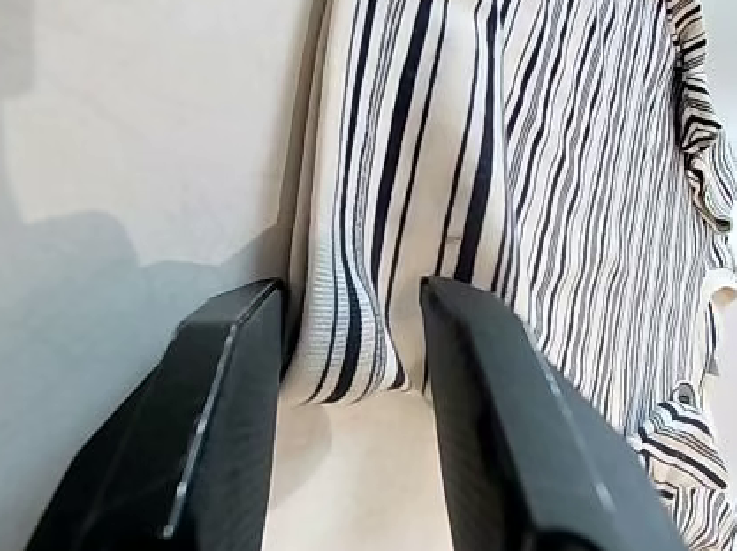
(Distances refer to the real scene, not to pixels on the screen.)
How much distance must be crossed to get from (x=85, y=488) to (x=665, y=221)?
1.098ft

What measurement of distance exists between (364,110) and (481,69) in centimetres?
3.0

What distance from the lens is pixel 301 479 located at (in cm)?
10.9

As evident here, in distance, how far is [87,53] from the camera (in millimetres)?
73

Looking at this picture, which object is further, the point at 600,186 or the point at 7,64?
the point at 600,186

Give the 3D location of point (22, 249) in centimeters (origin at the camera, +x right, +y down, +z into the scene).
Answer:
(-4.5, -0.3, 6.9)

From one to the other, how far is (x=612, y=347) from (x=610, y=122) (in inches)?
3.92

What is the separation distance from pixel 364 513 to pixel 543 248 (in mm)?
106

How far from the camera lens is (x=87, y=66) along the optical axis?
73 millimetres

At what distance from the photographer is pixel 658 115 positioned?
0.296m

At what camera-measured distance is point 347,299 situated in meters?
0.100

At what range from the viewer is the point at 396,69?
111 mm

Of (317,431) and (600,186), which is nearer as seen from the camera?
(317,431)

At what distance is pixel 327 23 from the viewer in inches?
4.01

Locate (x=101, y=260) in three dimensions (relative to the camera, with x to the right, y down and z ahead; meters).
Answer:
(-0.038, -0.002, 0.077)

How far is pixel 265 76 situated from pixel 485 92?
0.050m

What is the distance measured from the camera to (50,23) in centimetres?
7.0

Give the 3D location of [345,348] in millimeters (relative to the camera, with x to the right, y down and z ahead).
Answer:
(-4, 14, 100)

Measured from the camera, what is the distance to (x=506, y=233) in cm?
12.1

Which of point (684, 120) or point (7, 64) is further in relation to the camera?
point (684, 120)

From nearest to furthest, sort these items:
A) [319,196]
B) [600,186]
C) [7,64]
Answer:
[7,64] < [319,196] < [600,186]

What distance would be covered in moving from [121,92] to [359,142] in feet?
0.148

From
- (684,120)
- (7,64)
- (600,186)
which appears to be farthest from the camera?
(684,120)
